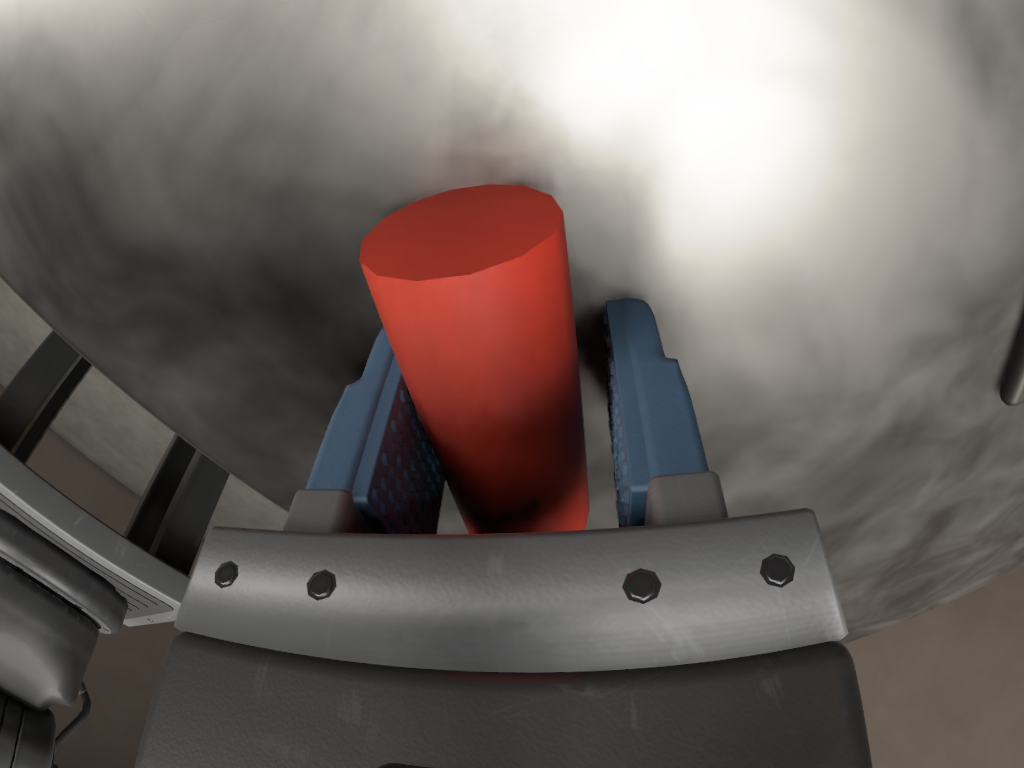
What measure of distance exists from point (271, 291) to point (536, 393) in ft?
0.24

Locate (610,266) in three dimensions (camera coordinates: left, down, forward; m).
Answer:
(-0.022, -0.026, 0.110)

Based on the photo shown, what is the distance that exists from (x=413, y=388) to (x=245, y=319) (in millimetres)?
61

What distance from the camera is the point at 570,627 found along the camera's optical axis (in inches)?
2.23

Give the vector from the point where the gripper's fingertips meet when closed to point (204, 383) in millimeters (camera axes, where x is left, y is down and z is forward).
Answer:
(99, 4, 10)

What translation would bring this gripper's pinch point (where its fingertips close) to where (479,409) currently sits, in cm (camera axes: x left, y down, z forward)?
(0.8, 0.9, -4.0)

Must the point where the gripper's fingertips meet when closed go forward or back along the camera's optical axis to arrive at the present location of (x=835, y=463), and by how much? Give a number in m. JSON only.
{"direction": "forward", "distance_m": 0.024}

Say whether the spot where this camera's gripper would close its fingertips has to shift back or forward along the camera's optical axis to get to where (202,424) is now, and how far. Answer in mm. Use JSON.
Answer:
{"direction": "forward", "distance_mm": 25}

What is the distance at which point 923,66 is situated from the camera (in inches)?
2.66

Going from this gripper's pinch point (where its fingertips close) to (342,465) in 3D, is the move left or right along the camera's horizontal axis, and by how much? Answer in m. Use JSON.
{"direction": "left", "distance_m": 0.033}

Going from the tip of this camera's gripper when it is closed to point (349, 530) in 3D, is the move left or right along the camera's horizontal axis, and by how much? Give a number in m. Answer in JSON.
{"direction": "left", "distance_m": 0.030}

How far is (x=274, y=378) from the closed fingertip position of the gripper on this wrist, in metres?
0.07

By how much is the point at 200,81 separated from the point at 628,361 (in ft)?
0.35

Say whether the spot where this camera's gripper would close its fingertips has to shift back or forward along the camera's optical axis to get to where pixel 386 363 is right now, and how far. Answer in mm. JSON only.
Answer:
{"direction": "back", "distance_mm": 22}

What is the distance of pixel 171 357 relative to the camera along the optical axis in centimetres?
13.5

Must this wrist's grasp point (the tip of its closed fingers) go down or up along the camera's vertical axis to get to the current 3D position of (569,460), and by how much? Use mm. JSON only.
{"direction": "down", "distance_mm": 21}

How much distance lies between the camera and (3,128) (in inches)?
3.08

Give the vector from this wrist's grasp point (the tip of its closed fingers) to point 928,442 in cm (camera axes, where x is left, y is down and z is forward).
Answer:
(-15.1, 2.6, 1.5)

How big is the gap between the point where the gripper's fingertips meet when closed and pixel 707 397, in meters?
0.05

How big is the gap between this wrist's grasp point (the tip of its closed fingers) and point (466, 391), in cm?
4.4
